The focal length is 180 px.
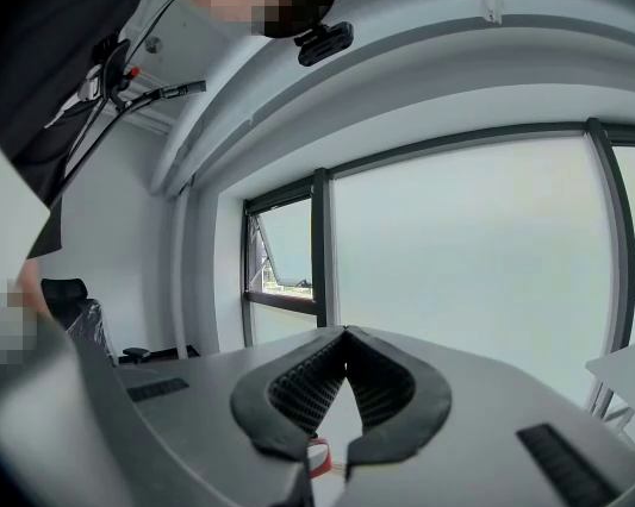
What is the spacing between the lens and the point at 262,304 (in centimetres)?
143.5

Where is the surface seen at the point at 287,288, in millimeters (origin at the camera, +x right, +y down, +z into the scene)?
(-270, 317, 1635)

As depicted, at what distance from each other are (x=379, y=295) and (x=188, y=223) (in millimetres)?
2016

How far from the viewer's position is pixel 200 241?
1.673 metres

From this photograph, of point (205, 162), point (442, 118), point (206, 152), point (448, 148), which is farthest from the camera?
point (205, 162)

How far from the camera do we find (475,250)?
0.635 metres

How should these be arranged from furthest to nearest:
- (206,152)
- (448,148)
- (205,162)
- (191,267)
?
1. (191,267)
2. (205,162)
3. (206,152)
4. (448,148)

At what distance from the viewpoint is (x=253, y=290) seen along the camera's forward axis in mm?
1560

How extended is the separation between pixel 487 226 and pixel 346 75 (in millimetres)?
962

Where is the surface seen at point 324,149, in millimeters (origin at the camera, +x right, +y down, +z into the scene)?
(26, -539, 847)

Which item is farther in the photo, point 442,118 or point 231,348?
point 231,348

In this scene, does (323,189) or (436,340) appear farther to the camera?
(323,189)

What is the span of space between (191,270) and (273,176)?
57.84 inches

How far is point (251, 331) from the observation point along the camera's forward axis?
1.609 metres

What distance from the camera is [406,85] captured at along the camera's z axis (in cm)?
49.2

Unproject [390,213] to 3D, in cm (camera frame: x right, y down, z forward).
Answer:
(38.4, -21.0, 88.9)

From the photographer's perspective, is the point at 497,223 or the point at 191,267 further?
the point at 191,267

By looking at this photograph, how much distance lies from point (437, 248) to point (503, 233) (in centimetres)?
32.0

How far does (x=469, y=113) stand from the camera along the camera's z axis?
45.1 cm

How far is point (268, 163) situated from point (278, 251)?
835mm

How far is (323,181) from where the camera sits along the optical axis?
1.060m

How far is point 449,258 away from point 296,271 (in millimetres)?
1178

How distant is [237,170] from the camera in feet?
4.082
